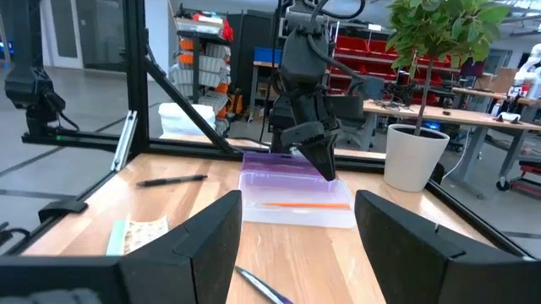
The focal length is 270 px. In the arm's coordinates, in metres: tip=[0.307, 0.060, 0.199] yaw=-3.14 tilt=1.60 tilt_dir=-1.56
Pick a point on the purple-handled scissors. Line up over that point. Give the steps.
Purple-handled scissors: at (265, 290)
Going straight down, the gripper lands: below the image
Error right in the image ≈ 0.000 m
Error up in the image ≈ 0.158 m
Image right, in the arm's axes = (cos(yaw), sin(yaw)) = (cos(-3.14), sin(-3.14)) = (-1.000, -0.002)
Image up, in the arm's axes = (-sin(yaw), cos(yaw)) = (0.002, -1.000)
Move = error right × image right + error up × image up = 0.000 × (-1.000, -0.002) + 0.158 × (0.002, -1.000) = (0.000, -0.158) m
Target = tip + move = (0.307, 0.060) + (0.000, -0.158) = (0.307, -0.098) m
Length of the move = √(0.000² + (-0.158)²) = 0.158 m
Lined up to begin with (within 0.02 m)? 0.158 ≥ 0.02, so no
